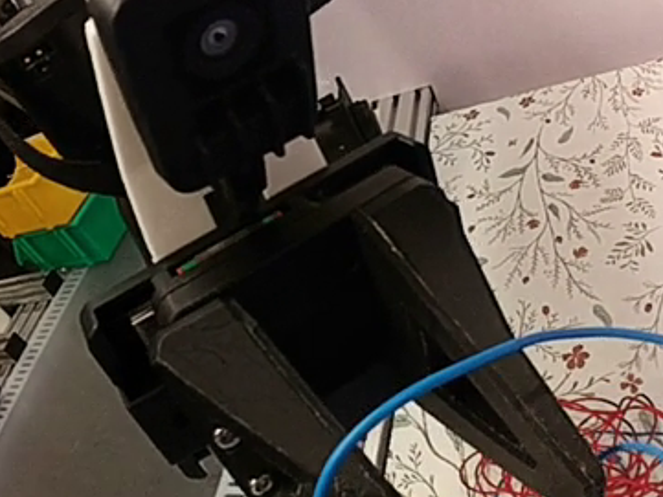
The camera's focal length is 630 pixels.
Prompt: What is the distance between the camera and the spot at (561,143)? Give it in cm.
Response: ~56.8 cm

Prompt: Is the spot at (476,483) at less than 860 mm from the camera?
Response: Yes

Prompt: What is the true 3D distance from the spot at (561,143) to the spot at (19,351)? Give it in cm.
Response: ~67.9 cm

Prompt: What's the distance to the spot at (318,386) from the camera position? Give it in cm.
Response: ~16.2 cm

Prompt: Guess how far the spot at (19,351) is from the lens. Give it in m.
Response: ~0.727 m

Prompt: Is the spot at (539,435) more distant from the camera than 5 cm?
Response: Yes

